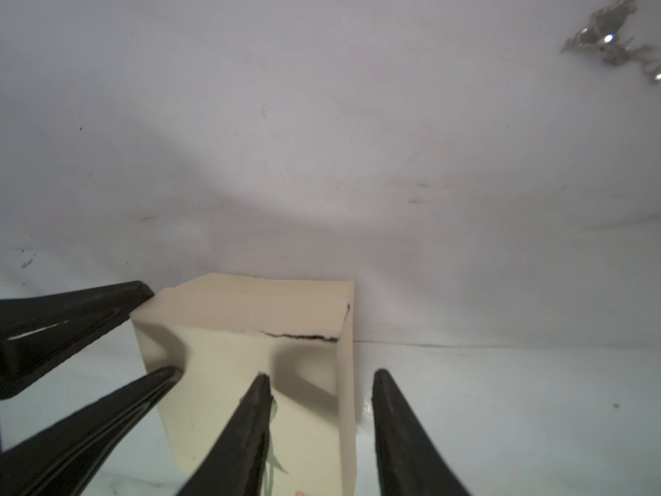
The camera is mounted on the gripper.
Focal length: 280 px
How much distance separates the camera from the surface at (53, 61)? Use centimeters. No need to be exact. about 17cm
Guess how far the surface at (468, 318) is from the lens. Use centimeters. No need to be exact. about 14cm
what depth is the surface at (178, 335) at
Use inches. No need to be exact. about 4in
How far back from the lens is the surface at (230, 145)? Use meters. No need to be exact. about 0.15m
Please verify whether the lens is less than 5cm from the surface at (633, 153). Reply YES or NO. NO
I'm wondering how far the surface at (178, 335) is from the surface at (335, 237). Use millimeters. about 82mm
